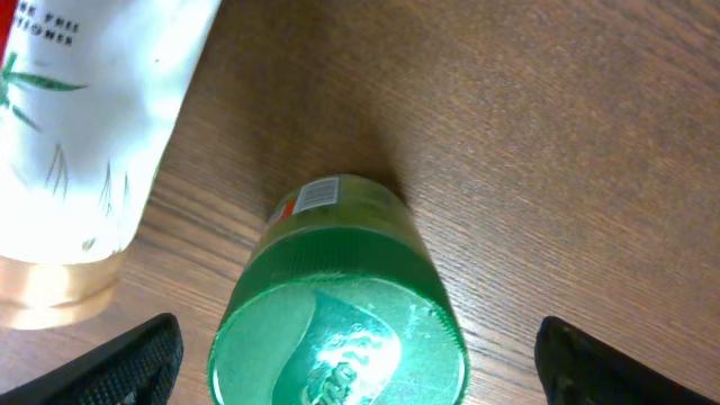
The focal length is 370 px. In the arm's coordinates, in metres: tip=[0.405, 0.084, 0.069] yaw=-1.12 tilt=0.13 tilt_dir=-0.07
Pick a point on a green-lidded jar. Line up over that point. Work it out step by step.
Green-lidded jar: at (336, 336)
Where the gripper would land: (356, 335)
Offset right in the image ~ -0.005 m
Offset up in the image ~ 0.007 m
Image right, in the arm's axes = (cos(yaw), sin(yaw)) = (cos(-1.12), sin(-1.12)) = (0.436, -0.900)
Image up, in the arm's axes = (-sin(yaw), cos(yaw)) = (0.900, 0.436)
Move = offset right * image right + offset up * image up = -0.005 * (0.436, -0.900) + 0.007 * (0.900, 0.436) = (0.004, 0.008) m
Goal = tip + move = (0.405, 0.084) + (0.004, 0.008) = (0.409, 0.092) m
Distance to move = sqrt(0.004**2 + 0.008**2) = 0.009 m
Lined up before the move (within 0.02 m)? 0.009 < 0.02, so yes
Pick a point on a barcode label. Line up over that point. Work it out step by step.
Barcode label: at (318, 194)
Where the gripper would land: (356, 335)
Offset right in the image ~ -0.011 m
Offset up in the image ~ 0.024 m
Image right, in the arm's axes = (cos(yaw), sin(yaw)) = (cos(-1.12), sin(-1.12)) = (0.436, -0.900)
Image up, in the arm's axes = (-sin(yaw), cos(yaw)) = (0.900, 0.436)
Move = offset right * image right + offset up * image up = -0.011 * (0.436, -0.900) + 0.024 * (0.900, 0.436) = (0.017, 0.020) m
Goal = tip + move = (0.405, 0.084) + (0.017, 0.020) = (0.422, 0.104) m
Distance to move = sqrt(0.017**2 + 0.020**2) = 0.026 m
Lined up before the move (within 0.02 m)? 0.026 >= 0.02, so no
